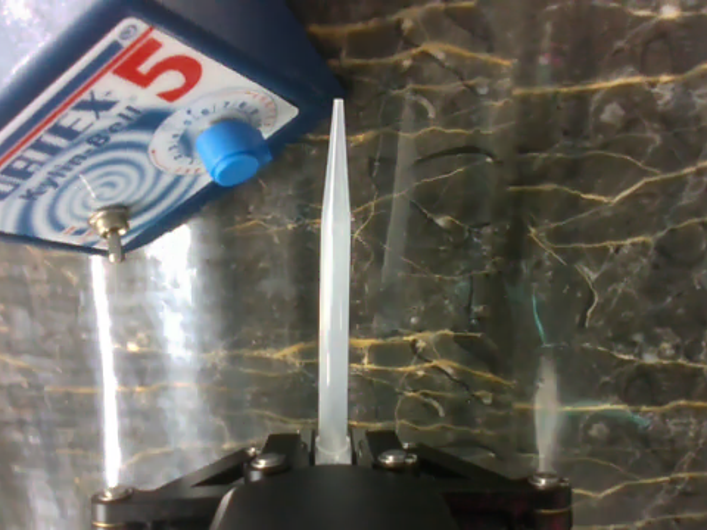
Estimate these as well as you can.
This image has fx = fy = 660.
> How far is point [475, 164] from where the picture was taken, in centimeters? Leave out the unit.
29.3
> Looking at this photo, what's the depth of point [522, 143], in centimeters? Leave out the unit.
28.6
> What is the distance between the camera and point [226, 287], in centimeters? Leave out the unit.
33.4
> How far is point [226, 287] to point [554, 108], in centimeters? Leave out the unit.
17.6
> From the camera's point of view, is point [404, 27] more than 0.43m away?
no
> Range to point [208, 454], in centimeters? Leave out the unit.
36.9
